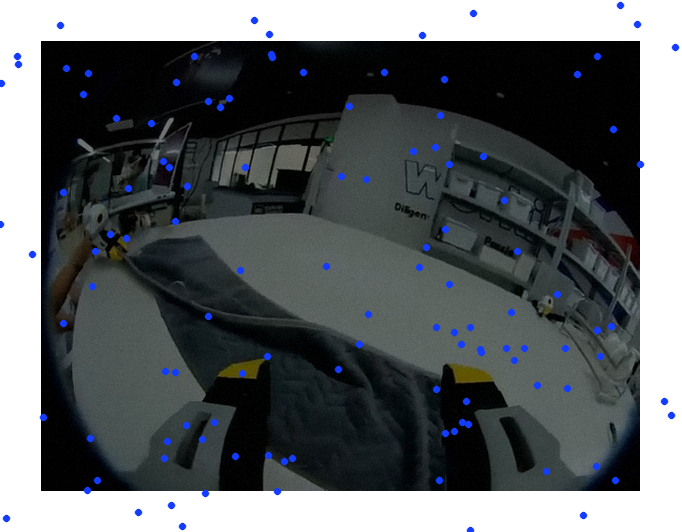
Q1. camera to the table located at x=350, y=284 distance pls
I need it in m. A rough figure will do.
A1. 0.4 m

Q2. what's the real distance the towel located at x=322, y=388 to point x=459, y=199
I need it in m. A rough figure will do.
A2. 2.6 m

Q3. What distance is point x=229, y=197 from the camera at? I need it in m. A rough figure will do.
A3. 2.2 m

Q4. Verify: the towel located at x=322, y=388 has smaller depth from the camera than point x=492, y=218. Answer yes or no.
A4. yes

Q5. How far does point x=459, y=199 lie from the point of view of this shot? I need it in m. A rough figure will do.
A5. 2.1 m

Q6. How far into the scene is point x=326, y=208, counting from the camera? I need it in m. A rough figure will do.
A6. 2.8 m

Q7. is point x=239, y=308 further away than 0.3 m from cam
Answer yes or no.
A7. no

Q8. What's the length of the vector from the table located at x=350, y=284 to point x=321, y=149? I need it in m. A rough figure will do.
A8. 2.7 m

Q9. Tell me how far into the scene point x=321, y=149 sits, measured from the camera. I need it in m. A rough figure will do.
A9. 2.4 m

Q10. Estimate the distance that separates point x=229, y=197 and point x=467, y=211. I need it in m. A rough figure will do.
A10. 3.1 m

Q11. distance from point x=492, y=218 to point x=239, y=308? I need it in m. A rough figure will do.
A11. 2.7 m

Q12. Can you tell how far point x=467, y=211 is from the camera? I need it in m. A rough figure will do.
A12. 2.1 m

